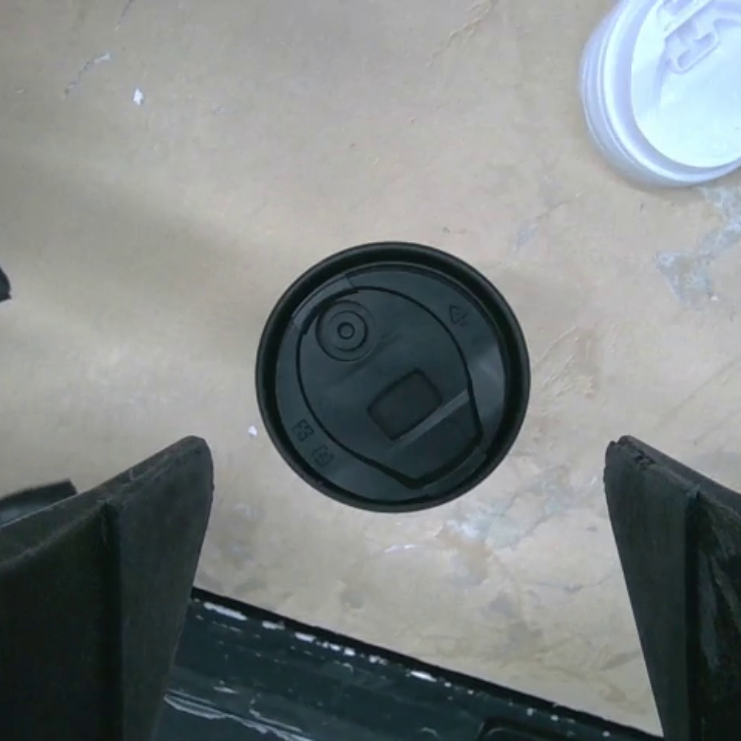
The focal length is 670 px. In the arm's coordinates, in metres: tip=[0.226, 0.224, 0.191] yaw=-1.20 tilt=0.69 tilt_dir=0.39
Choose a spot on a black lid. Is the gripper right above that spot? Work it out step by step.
Black lid: at (391, 351)
Going straight down, the gripper lands at: (412, 391)
Offset right in the image ≈ -0.007 m
Offset up in the image ≈ 0.012 m
Image right, in the arm's axes = (cos(yaw), sin(yaw)) = (cos(-1.20), sin(-1.20)) = (0.362, -0.932)
Image up, in the arm's axes = (-sin(yaw), cos(yaw)) = (0.932, 0.362)
Move = offset right * image right + offset up * image up = -0.007 * (0.362, -0.932) + 0.012 * (0.932, 0.362) = (0.009, 0.011) m
New position = tip + move = (0.226, 0.224) + (0.009, 0.011) = (0.235, 0.235) m
Length of the move = sqrt(0.009^2 + 0.011^2) = 0.014 m
Lined up (within 0.02 m)? 0.014 < 0.02, so yes
